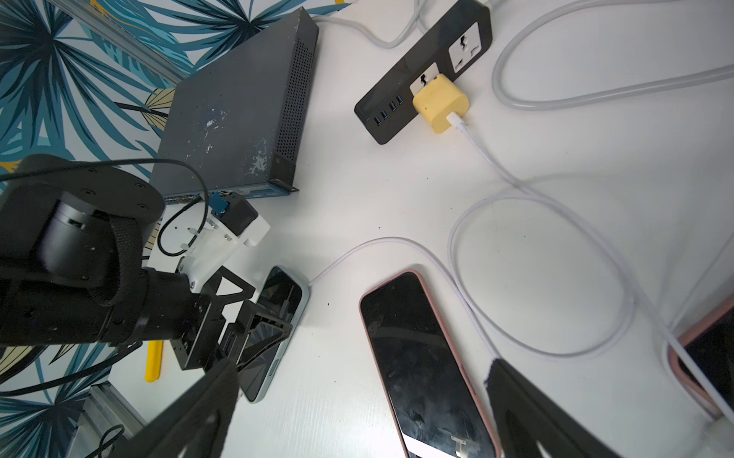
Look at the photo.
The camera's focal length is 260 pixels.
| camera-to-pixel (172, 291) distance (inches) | 8.2 |
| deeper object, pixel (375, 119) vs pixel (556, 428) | pixel (375, 119) |
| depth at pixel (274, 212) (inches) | 15.9 |
